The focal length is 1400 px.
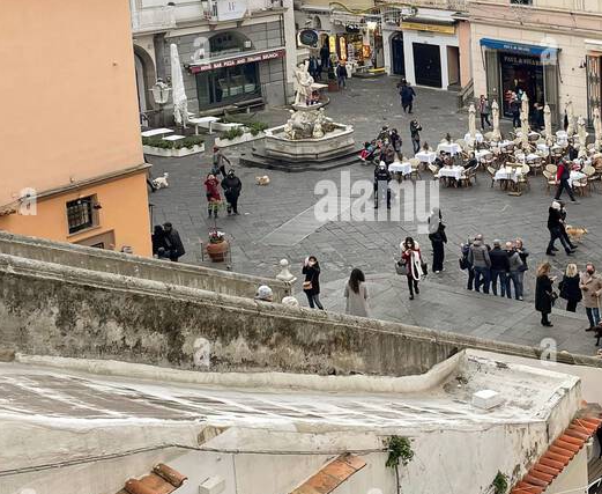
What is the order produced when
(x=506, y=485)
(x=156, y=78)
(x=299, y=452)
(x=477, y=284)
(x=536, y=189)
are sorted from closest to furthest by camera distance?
(x=299, y=452) < (x=506, y=485) < (x=477, y=284) < (x=536, y=189) < (x=156, y=78)

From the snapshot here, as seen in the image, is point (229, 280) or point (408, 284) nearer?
point (229, 280)

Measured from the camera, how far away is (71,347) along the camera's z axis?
10414 millimetres

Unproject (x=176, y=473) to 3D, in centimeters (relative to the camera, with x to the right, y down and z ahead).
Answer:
(-75, 136, 847)

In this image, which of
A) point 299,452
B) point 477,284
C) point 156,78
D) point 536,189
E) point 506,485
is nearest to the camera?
point 299,452

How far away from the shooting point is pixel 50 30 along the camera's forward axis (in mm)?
24358

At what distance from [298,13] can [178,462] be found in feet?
168

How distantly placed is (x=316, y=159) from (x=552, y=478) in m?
26.3

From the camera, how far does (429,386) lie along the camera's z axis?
13933 mm

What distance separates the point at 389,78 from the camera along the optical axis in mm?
54130

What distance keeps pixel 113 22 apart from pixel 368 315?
6.96 metres

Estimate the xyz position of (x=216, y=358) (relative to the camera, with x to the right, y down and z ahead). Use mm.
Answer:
(-667, 883, 11210)

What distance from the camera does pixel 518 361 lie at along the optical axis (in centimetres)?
1559

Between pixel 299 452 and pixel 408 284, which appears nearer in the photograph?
pixel 299 452

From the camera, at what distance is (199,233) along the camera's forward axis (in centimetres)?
3302

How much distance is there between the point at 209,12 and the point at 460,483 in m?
36.8

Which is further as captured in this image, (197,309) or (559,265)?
(559,265)

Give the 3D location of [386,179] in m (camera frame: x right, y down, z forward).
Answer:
(2.18, -1.70, 35.60)

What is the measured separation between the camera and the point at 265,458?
9.52m

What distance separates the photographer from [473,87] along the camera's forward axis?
46331 millimetres

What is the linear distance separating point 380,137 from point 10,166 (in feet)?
57.0

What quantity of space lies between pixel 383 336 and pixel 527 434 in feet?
5.60

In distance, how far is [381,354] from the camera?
1325 centimetres
